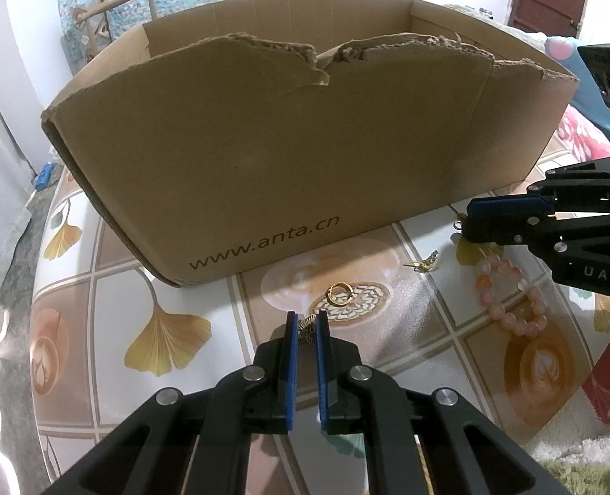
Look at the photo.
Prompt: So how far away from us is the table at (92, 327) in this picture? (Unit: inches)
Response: About 4.9 inches.

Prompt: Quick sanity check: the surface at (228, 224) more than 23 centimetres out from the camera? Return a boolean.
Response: False

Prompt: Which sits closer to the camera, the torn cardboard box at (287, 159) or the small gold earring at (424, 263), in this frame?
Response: The torn cardboard box.

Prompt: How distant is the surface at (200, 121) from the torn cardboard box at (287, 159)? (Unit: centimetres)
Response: About 3.4 centimetres.

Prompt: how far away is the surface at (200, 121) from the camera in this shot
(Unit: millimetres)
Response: About 70 millimetres.

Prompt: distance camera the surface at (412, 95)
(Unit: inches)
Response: About 3.3 inches.

